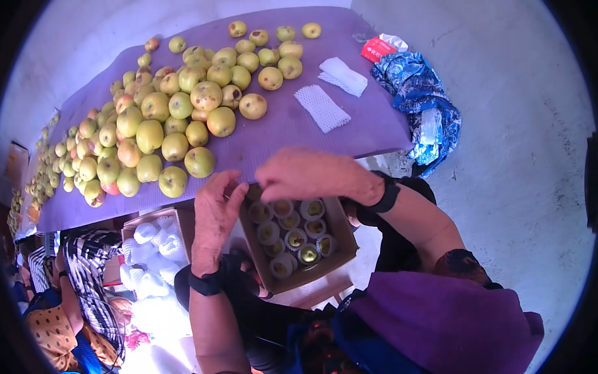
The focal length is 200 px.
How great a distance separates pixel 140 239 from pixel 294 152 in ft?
1.871

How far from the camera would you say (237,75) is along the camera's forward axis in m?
0.407

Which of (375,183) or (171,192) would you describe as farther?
(171,192)

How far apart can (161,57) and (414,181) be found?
0.961 metres

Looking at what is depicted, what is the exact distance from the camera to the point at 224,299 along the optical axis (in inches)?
10.75

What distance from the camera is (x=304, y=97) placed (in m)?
0.433

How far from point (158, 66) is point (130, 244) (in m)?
0.644

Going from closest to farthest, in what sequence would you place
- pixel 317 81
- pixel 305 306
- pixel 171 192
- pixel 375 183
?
pixel 375 183, pixel 171 192, pixel 317 81, pixel 305 306

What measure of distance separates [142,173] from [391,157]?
91.1cm

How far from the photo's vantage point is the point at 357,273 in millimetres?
734

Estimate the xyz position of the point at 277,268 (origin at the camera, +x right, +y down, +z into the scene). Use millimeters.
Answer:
(-72, 276, 630)

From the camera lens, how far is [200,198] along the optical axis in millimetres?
266

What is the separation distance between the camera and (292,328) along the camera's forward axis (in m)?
0.328

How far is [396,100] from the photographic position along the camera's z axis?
0.444 meters

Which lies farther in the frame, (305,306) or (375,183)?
(305,306)

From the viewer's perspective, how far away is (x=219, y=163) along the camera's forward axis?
39.6 centimetres

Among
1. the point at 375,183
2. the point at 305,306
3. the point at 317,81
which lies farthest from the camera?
the point at 305,306

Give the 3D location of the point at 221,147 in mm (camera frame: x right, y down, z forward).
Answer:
(-169, -84, 405)

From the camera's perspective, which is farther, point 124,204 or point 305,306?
point 305,306

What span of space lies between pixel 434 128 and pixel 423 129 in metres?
0.029

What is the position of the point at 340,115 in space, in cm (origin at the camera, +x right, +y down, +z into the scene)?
(9.3, -16.2, 42.4)

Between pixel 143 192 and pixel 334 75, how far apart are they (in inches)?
21.80

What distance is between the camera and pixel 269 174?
26.5 centimetres
